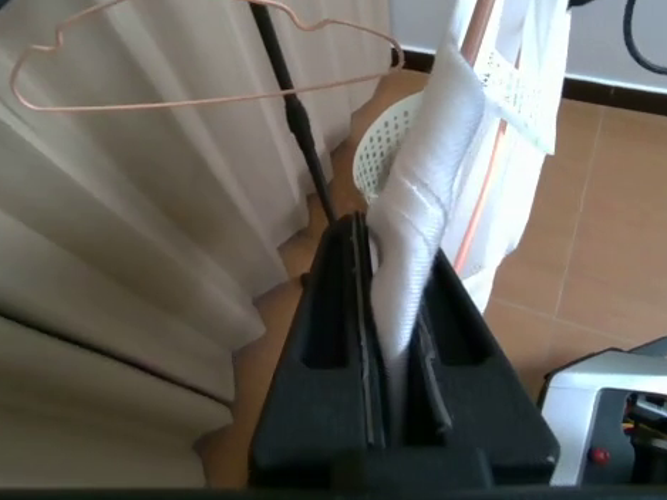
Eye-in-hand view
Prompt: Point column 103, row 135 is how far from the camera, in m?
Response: Estimated at 0.765 m.

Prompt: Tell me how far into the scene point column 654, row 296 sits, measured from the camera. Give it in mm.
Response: Approximately 1263 mm.

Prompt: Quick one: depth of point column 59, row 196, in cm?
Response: It's about 67.9 cm away.

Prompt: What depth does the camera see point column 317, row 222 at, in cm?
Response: I'd estimate 156.8 cm.

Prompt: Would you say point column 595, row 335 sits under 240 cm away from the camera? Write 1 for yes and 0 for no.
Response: 1

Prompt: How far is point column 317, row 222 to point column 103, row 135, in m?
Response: About 0.872 m apart.

